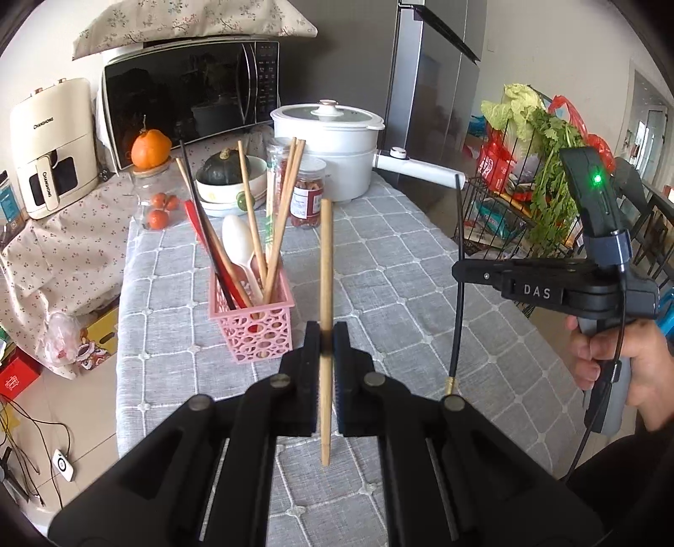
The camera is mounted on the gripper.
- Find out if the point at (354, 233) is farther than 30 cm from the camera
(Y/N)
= Y
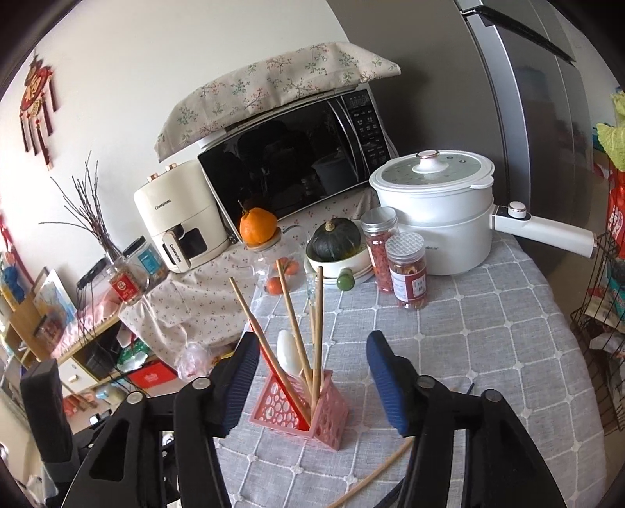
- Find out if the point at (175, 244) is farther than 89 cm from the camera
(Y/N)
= N
